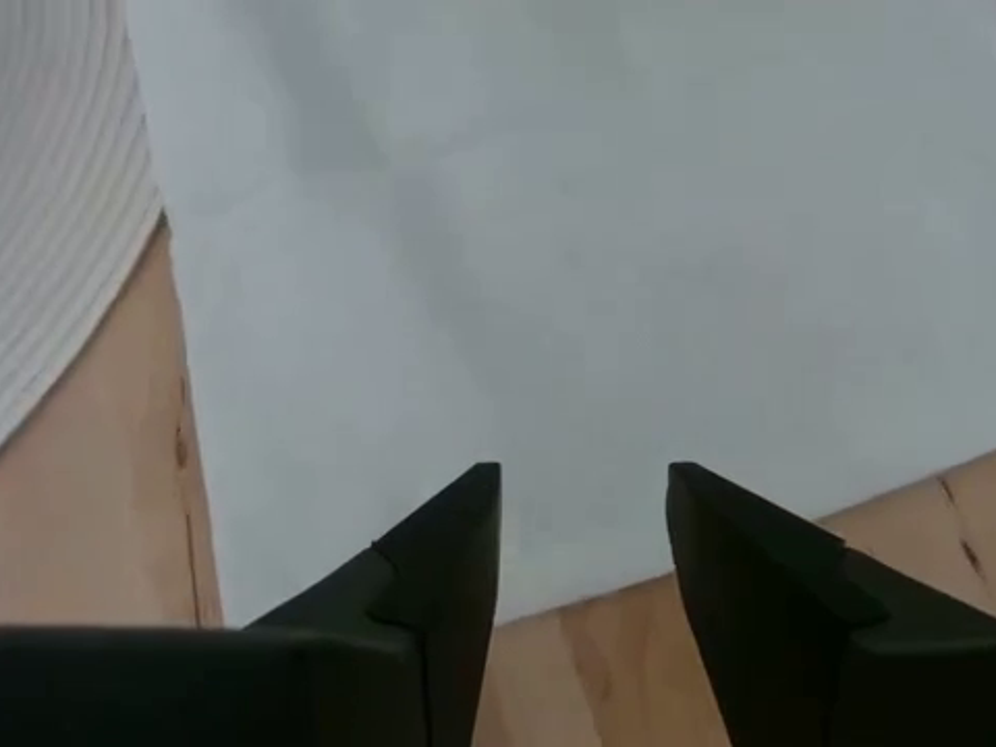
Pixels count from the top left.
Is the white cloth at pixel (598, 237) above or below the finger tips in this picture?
Above

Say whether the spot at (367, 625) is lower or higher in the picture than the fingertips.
Lower

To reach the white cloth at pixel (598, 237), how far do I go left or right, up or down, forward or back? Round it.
Right 1 centimetre, up 3 centimetres, forward 8 centimetres

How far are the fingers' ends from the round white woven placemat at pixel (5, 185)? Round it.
19 centimetres

